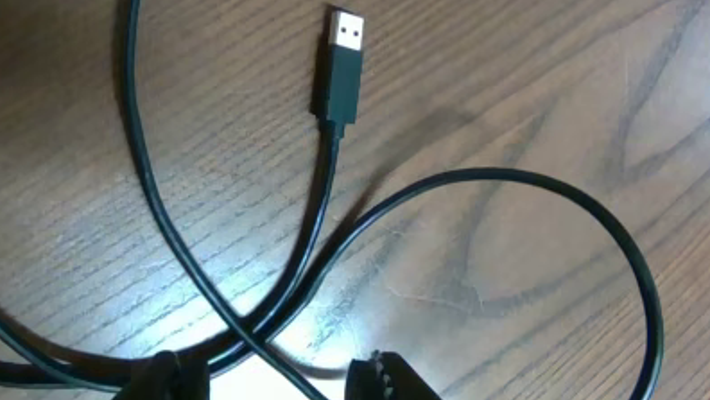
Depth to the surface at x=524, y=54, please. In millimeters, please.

251 mm

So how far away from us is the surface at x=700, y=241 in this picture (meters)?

0.305 m

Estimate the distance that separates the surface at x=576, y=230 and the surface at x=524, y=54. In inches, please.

3.2 in

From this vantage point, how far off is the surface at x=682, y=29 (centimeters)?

28.8 cm

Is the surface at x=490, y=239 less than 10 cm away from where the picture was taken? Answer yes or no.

No

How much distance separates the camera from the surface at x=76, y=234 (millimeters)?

181 mm

